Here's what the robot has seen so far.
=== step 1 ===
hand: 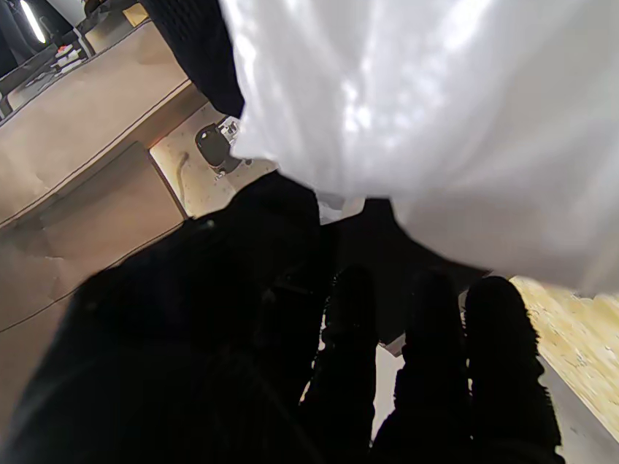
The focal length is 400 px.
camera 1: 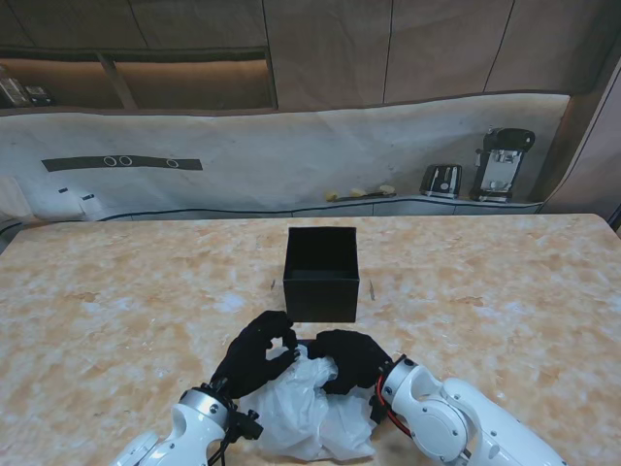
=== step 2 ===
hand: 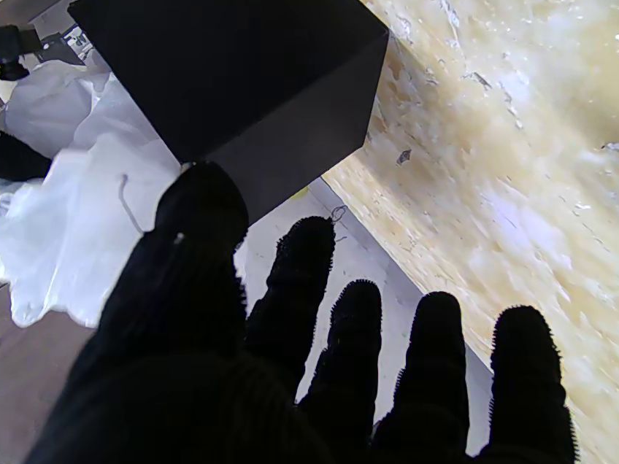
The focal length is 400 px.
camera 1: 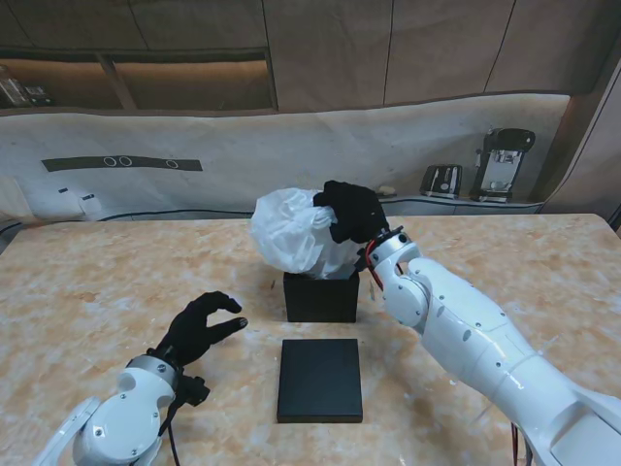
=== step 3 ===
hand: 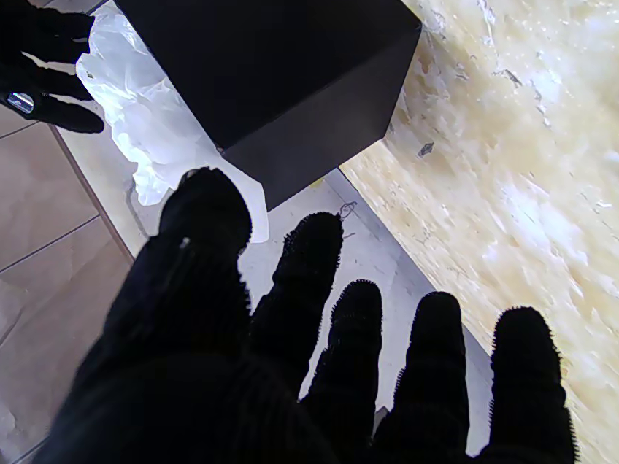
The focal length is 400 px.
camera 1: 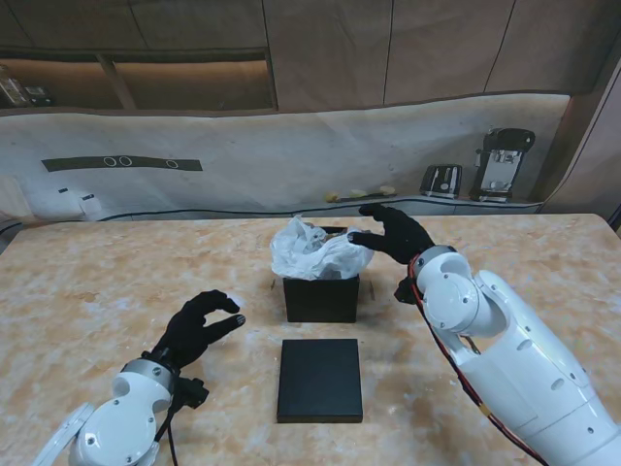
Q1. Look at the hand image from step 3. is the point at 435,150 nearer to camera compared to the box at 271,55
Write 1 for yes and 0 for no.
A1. 0

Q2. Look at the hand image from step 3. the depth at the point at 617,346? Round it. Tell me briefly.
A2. The point at 617,346 sits 27 cm from the camera.

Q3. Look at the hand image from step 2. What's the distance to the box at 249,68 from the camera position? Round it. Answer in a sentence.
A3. The box at 249,68 appears at a camera distance of 23 cm.

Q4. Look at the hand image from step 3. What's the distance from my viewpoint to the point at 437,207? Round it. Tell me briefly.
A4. The point at 437,207 sits 37 cm from the camera.

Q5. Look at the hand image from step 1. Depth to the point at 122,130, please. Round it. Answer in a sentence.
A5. The estimated depth of the point at 122,130 from the camera is 80 cm.

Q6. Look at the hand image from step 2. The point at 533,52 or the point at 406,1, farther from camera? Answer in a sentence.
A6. Comparing the point at 533,52 with the point at 406,1, the object at greater depth is the point at 406,1.

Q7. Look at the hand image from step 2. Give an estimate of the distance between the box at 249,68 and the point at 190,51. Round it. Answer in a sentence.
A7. The real-world distance between the box at 249,68 and the point at 190,51 is approximately 4 cm.

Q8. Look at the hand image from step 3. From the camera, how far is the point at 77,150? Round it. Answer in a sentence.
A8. By my estimate, the point at 77,150 is 60 cm from the camera.

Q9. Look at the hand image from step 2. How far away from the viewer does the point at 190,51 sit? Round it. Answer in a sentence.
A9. Measured from the camera, the point at 190,51 is 24 cm away.

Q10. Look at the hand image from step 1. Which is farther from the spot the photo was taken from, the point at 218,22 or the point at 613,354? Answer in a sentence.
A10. Checking the point at 218,22 against the point at 613,354, the farther from the camera turns out to be the point at 613,354.

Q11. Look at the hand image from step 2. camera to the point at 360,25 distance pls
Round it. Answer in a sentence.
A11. The point at 360,25 appears at a camera distance of 24 cm.

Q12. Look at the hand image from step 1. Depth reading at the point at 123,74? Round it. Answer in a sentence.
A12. Looking through the camera, the point at 123,74 is about 84 cm away.

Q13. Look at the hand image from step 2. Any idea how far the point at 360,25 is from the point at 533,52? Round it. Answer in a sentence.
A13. Going straight from the point at 360,25 to the point at 533,52 covers 11 cm.

